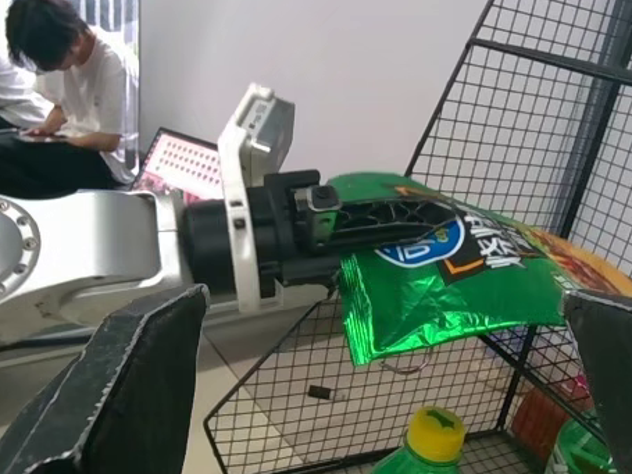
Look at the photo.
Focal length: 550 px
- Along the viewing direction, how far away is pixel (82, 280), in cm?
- That's 22.2 centimetres.
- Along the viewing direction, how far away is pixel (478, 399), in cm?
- That's 55.0 centimetres.
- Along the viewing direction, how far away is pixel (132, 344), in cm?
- That's 7.3 centimetres.
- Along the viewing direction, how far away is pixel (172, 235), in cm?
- That's 24.3 centimetres.
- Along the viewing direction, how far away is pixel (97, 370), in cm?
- That's 6.8 centimetres.
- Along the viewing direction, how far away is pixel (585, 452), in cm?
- That's 36.4 centimetres.
